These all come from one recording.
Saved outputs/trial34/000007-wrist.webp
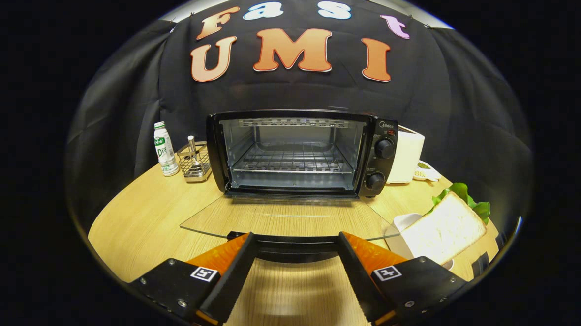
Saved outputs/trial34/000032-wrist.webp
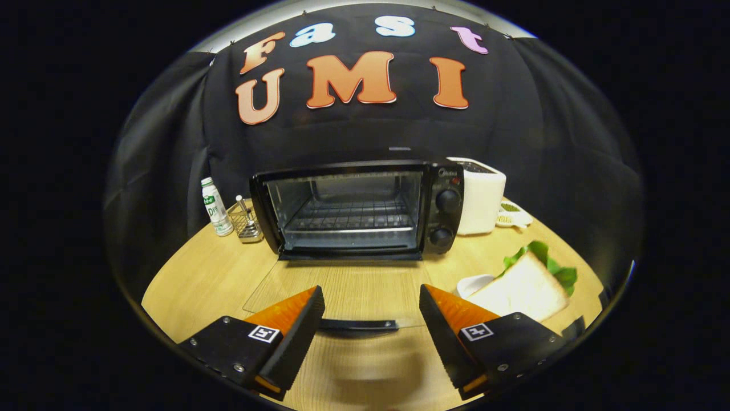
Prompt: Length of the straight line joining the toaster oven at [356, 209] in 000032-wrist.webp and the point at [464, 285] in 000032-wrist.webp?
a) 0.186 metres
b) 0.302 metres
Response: b

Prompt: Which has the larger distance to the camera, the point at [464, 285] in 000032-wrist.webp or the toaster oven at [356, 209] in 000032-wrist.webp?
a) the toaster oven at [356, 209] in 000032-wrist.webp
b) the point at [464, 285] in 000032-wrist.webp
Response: a

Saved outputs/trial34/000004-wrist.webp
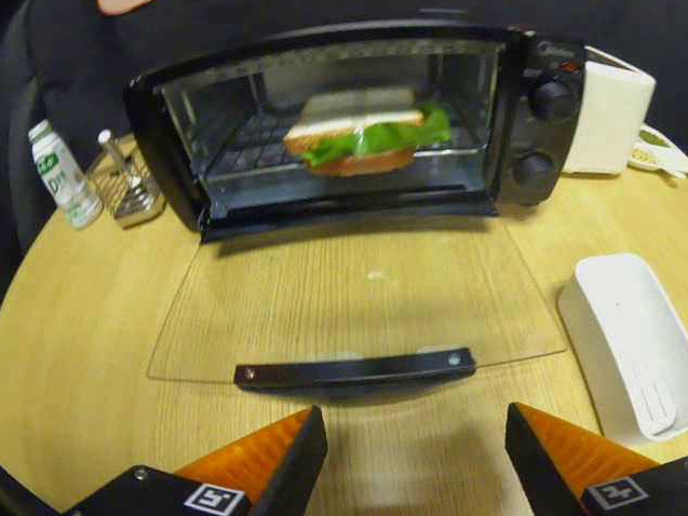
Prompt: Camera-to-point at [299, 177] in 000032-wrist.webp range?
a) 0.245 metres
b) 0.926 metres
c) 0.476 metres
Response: a

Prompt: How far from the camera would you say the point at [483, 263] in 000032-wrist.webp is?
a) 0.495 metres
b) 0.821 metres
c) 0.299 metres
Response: c

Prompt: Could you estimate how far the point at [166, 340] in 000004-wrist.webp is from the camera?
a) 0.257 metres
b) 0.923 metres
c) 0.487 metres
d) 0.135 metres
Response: a

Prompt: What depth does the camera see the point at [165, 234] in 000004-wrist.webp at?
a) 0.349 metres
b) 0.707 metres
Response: a

